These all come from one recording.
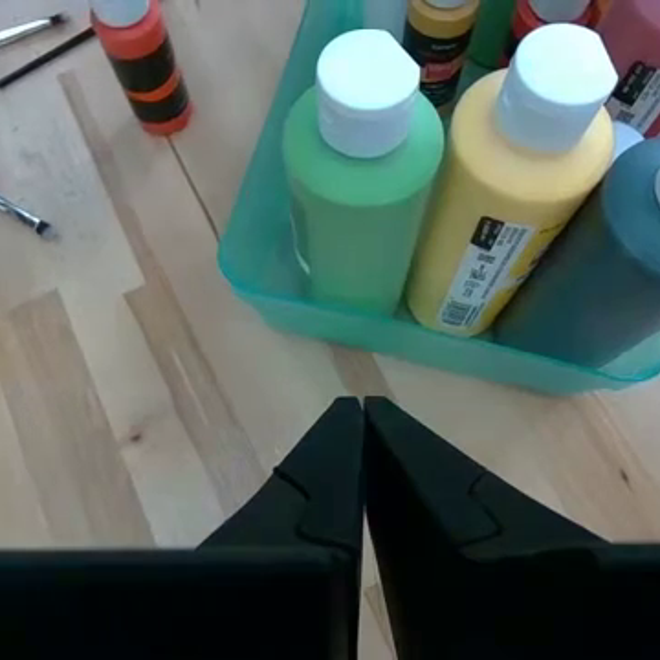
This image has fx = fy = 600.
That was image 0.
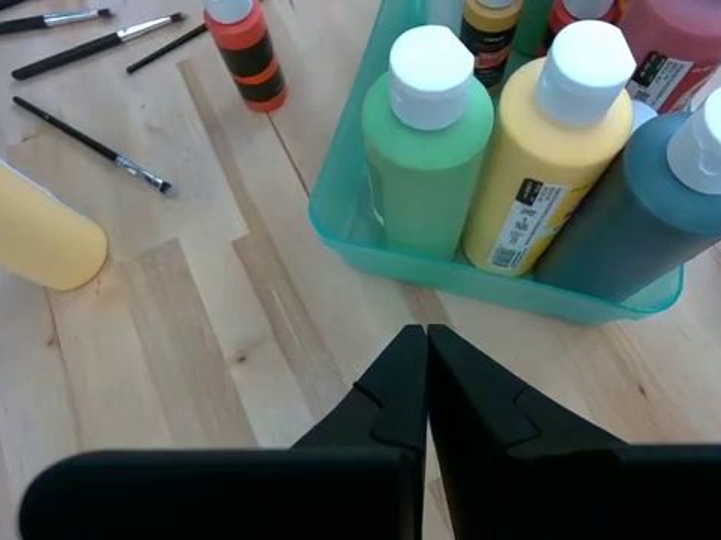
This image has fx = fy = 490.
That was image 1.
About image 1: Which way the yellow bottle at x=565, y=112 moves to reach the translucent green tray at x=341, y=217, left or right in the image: left.
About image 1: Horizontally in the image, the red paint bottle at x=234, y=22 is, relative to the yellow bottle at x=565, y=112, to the left.
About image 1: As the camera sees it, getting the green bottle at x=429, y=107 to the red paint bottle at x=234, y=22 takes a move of 0.10 m to the left, 0.09 m up and 0.11 m forward.
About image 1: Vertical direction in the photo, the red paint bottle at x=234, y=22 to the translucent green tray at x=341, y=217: down.
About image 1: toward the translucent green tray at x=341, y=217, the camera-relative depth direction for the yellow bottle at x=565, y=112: farther
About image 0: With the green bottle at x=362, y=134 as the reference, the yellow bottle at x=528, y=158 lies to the right in the picture.
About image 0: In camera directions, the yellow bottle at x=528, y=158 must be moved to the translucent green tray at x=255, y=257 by 0.09 m to the left, 0.01 m down and 0.12 m forward.
